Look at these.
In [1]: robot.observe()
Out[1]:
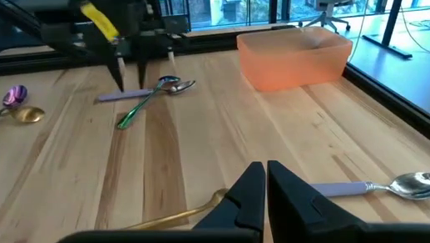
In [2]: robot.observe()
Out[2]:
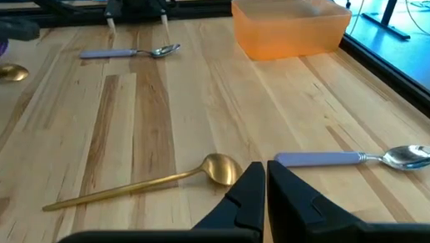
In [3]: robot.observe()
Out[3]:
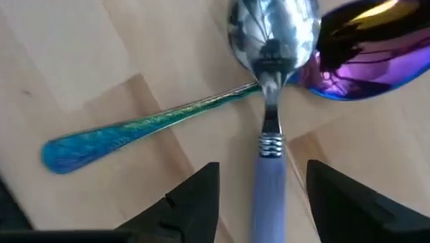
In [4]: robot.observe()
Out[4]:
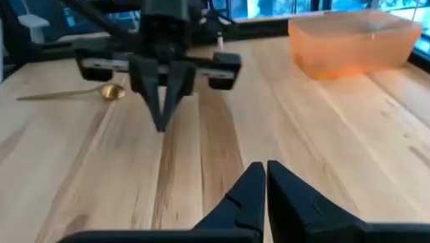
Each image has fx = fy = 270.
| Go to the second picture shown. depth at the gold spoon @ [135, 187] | 25.6 cm |
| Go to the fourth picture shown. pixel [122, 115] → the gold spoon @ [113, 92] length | 7.5 cm |
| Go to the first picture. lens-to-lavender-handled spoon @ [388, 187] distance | 26.8 cm |
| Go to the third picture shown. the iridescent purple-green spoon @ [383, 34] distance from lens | 8.9 cm |
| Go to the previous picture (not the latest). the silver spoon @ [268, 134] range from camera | 10.4 cm |
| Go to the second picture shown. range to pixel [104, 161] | 28.5 cm |
